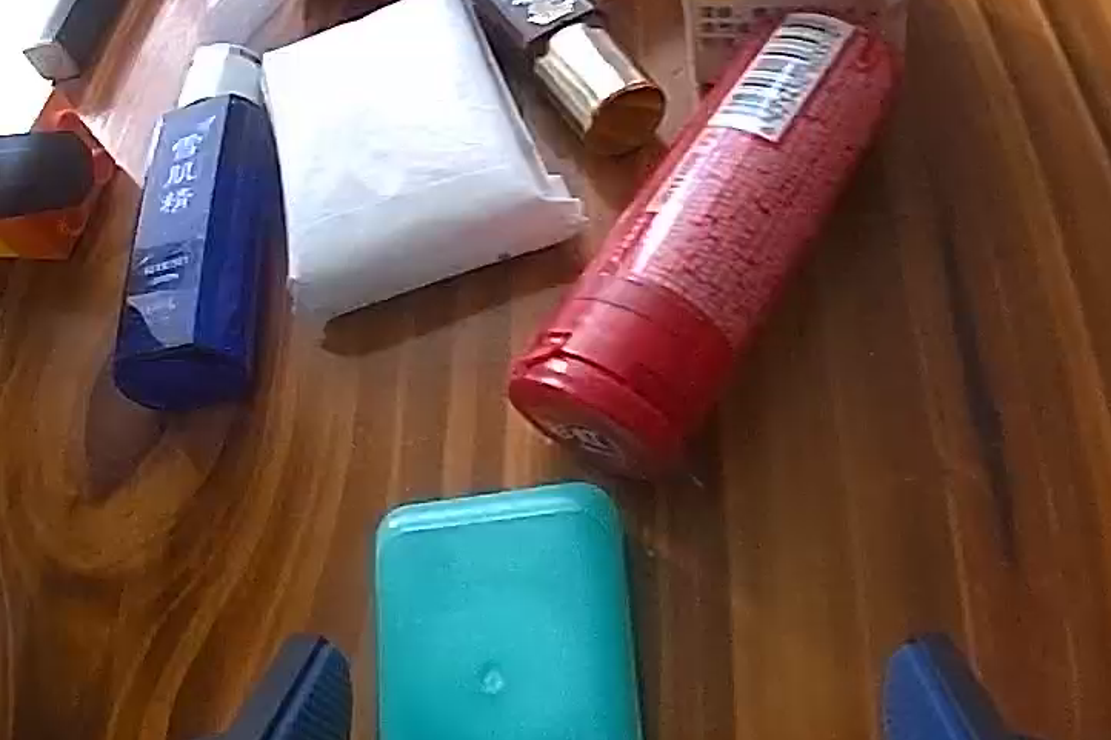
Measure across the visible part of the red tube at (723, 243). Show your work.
Actual span ≈ 2.6 cm
Edge pixels: (647, 189), (782, 284)
Span in pixels = √((782 − 647)² + (284 − 189)²) = 165 px
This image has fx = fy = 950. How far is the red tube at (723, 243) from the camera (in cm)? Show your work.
Depth = focal length × actual span ÷ span in pixels = 950 × 2.6 ÷ 165 = 15.0 cm
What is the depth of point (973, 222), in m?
0.173
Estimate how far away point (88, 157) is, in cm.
19.3
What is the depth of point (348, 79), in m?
0.189
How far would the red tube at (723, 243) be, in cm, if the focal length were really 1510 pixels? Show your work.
Depth = focal length × actual span ÷ span in pixels = 1510 × 2.6 ÷ 165 = 23.8 cm
